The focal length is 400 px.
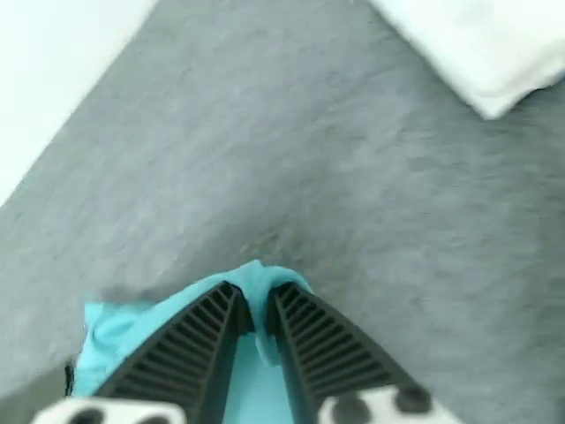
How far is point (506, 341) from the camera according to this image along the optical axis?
0.269 m

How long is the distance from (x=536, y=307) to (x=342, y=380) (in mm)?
248

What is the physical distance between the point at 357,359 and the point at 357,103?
0.975ft

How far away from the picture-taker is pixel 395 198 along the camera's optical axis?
0.318m

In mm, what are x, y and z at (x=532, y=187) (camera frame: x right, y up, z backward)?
(185, 19, -294)

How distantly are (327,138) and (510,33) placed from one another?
0.155m

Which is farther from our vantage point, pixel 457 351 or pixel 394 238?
pixel 394 238

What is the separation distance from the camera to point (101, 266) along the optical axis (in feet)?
1.226

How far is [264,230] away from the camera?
34.0cm

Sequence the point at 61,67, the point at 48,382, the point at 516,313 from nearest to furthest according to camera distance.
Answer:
the point at 516,313 → the point at 48,382 → the point at 61,67

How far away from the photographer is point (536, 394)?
0.840 ft

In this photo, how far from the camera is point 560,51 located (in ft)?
0.897

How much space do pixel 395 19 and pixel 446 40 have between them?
0.067 metres

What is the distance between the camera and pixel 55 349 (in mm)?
359

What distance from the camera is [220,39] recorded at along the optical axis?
0.418 meters

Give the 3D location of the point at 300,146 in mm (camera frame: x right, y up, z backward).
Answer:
(18, 60, -355)

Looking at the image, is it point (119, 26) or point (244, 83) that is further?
point (119, 26)

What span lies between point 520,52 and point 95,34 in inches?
15.82

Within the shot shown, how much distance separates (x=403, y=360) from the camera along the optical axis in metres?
0.283

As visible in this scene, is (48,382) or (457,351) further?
(48,382)

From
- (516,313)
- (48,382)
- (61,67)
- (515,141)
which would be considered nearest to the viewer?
(516,313)

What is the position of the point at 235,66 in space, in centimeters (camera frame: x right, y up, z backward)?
(-4.6, 14.7, -40.2)

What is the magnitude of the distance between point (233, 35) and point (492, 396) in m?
0.388
